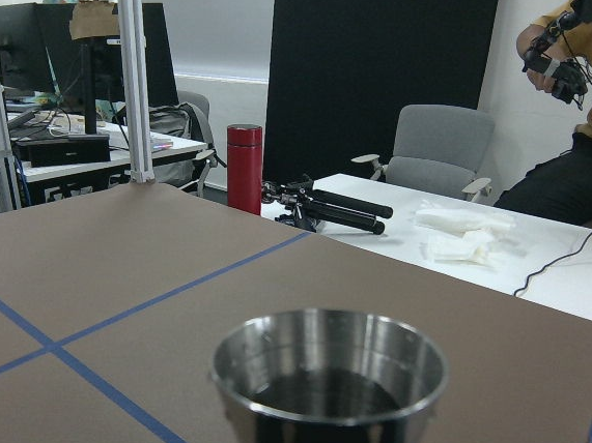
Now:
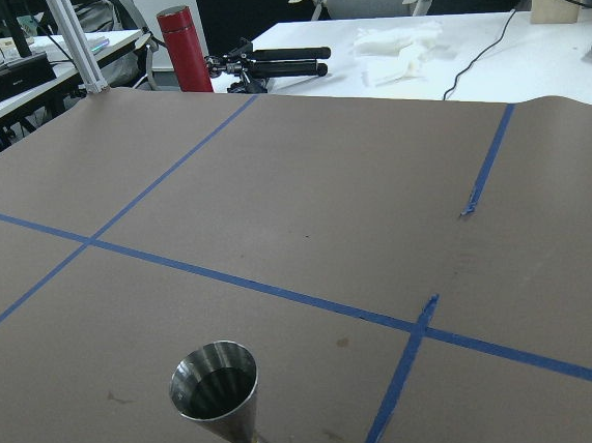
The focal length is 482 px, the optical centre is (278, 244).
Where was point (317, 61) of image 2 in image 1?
[376, 218]
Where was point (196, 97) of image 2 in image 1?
[242, 216]
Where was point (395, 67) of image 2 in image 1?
[459, 248]
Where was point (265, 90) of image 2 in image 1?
[315, 231]
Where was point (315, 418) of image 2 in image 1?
out of view
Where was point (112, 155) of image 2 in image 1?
[128, 249]
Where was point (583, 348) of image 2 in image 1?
out of view
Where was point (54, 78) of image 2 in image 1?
[108, 160]
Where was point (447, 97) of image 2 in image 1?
[518, 296]
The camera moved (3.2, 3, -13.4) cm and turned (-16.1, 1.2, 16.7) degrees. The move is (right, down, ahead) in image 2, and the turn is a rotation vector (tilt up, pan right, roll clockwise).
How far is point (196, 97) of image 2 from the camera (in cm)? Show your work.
In image 1: (242, 216)
Lens distortion: small
Without the rotation = (242, 216) rotated by (16.1, -1.2, -16.7) degrees = (202, 90)
Parallax in y = 90 - 97 = -7 px, too small to triangulate
Depth by eye ≈ 86.5 cm
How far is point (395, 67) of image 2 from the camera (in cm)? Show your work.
In image 1: (459, 248)
Lens distortion: small
Without the rotation = (459, 248) rotated by (16.1, -1.2, -16.7) degrees = (430, 57)
Parallax in x = 430 - 395 = 35 px
Pixels from centre = 430 - 278 = 152 px
Depth = (focal length · move right - pixels from centre · move ahead) / parallax = (482 · 3.2 - 152 · (-13.4)) / 35 = (1542.4 - (-2036.8)) / 35 = 3579.2 / 35 = 102.3 cm
